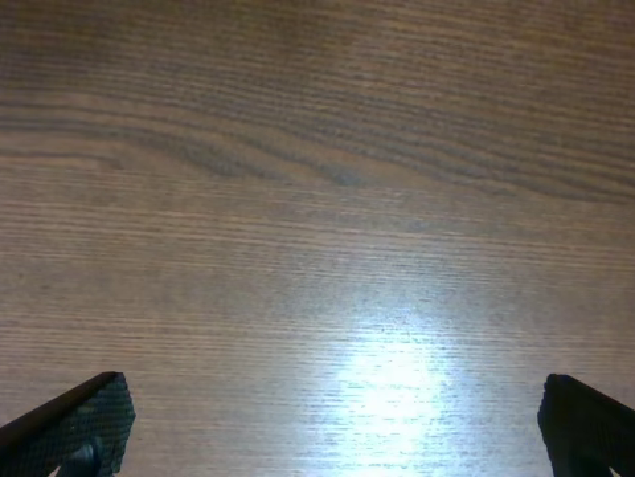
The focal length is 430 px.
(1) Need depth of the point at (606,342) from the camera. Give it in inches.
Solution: I'd estimate 8.8 inches.
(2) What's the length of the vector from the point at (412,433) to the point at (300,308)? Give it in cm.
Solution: About 9.5 centimeters apart.
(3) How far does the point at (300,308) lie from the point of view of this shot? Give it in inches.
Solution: 7.9 inches.
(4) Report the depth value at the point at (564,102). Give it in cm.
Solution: About 18.7 centimeters.
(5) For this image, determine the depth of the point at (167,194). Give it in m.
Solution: Maybe 0.182 meters.
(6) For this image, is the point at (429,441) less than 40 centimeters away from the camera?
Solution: yes
